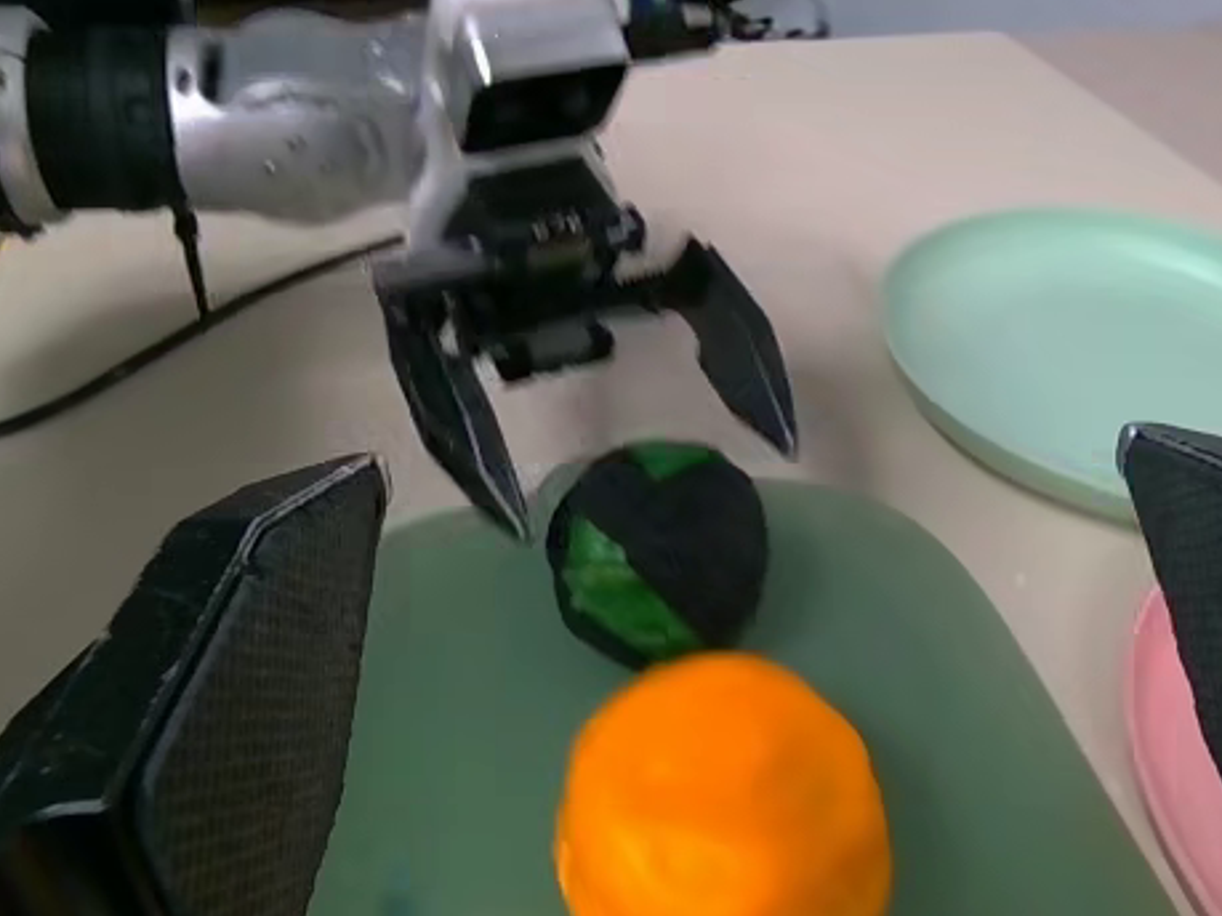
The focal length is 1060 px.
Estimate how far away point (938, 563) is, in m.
0.326
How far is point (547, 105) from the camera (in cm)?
26.5
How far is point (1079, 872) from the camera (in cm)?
24.6
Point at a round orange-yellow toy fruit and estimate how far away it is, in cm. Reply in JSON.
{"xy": [722, 853], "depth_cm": 19.6}
